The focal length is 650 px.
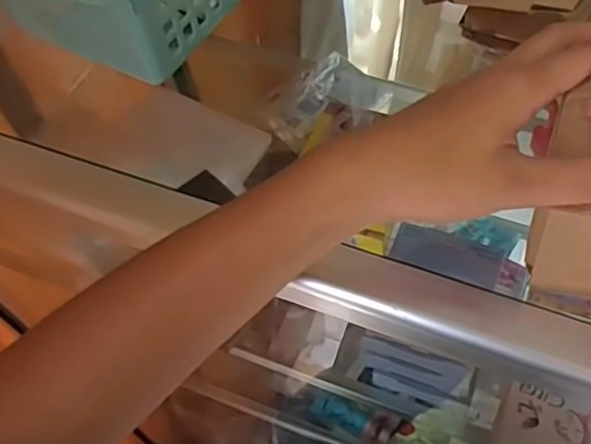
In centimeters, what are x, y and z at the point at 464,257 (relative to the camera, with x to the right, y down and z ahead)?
(12.4, 2.5, 46.7)

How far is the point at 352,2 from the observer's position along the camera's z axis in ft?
5.114

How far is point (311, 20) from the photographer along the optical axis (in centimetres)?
81.9

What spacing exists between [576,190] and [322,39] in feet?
2.251

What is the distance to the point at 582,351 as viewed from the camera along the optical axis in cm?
65.1

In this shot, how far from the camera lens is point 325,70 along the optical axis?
2.277 feet

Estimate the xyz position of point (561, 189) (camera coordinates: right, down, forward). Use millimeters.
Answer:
(107, -13, 252)

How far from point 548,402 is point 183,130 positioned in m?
0.512

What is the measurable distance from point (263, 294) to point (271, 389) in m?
0.899

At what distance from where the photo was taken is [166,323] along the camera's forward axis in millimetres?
273

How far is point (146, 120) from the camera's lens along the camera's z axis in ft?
2.543

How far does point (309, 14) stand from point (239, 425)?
69.5cm

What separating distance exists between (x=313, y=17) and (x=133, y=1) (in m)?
0.491

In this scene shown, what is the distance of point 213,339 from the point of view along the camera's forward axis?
285 millimetres

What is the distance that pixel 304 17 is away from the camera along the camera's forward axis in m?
0.807

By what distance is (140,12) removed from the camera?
0.368 metres

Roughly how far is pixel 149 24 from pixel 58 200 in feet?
1.386

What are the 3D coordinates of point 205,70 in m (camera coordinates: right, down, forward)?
(-0.119, -0.207, 0.887)
